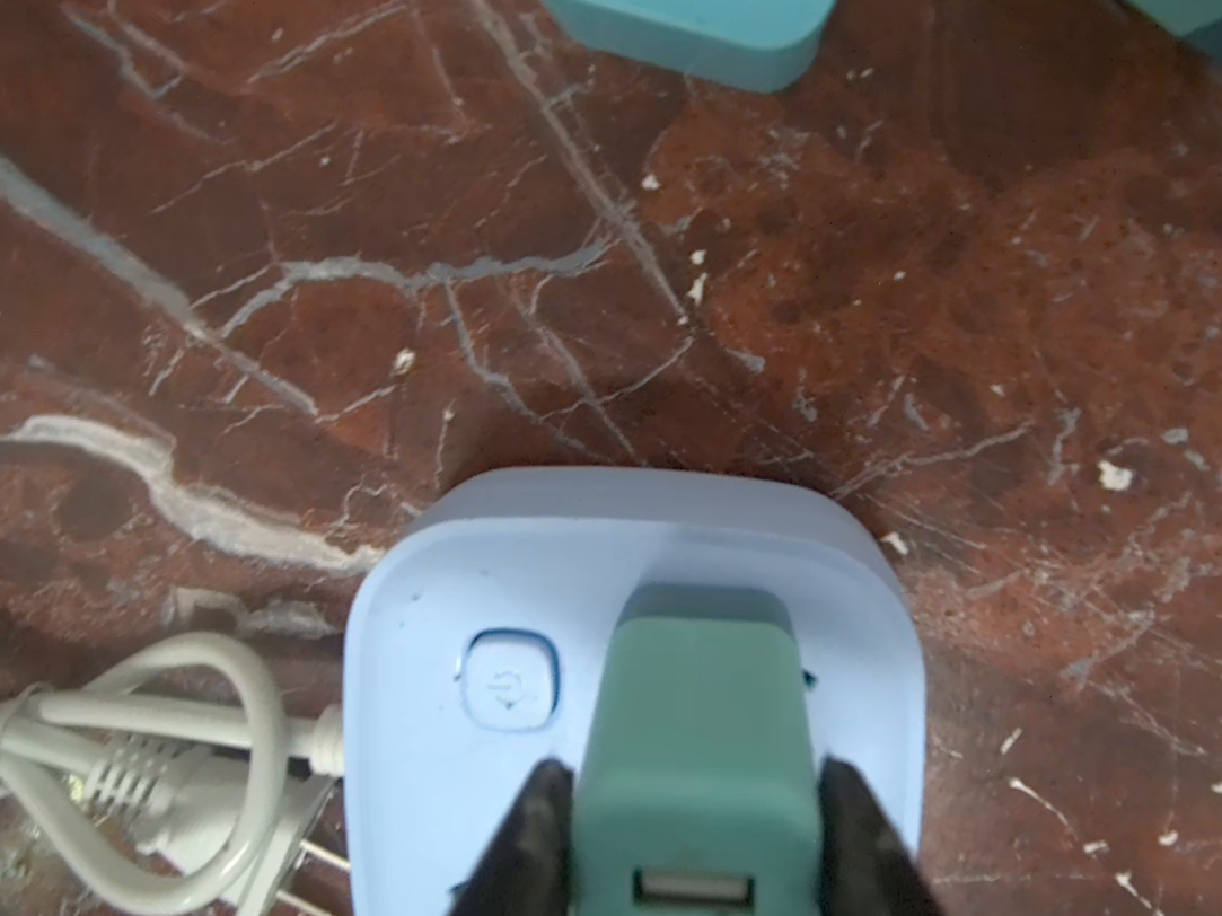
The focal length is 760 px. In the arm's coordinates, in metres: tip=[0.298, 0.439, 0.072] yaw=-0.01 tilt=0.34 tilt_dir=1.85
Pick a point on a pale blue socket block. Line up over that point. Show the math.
Pale blue socket block: at (409, 734)
Spot straight below the gripper: (674, 796)
Offset right in the image ≈ -0.049 m
Offset up in the image ≈ -0.013 m (measured in the arm's xy plane; from this camera angle, the point appears above the landing spot)
Image right, in the arm's axes = (cos(yaw), sin(yaw)) = (cos(-0.01), sin(-0.01)) = (1.000, -0.010)
Image up, in the arm's axes = (-sin(yaw), cos(yaw)) = (0.010, 1.000)
Move = offset right * image right + offset up * image up = -0.049 * (1.000, -0.010) + (-0.013) * (0.010, 1.000) = (-0.049, -0.013) m
Target = tip + move = (0.298, 0.439) + (-0.049, -0.013) = (0.249, 0.426) m
Distance to move = sqrt((-0.049)^2 + (-0.013)^2) = 0.051 m
Lined up before moving (within 0.02 m)? 0.051 >= 0.02, so no
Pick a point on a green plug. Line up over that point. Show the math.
Green plug: at (696, 708)
Spot straight below the gripper: (674, 796)
Offset right in the image ≈ 0.003 m
Offset up in the image ≈ 0.013 m
Image right, in the arm's axes = (cos(yaw), sin(yaw)) = (cos(-0.01), sin(-0.01)) = (1.000, -0.010)
Image up, in the arm's axes = (-sin(yaw), cos(yaw)) = (0.010, 1.000)
Move = offset right * image right + offset up * image up = 0.003 * (1.000, -0.010) + 0.013 * (0.010, 1.000) = (0.003, 0.013) m
Target = tip + move = (0.298, 0.439) + (0.003, 0.013) = (0.301, 0.452) m
Distance to move = sqrt(0.003^2 + 0.013^2) = 0.013 m
Lined up before moving (within 0.02 m)? 0.013 < 0.02, so yes
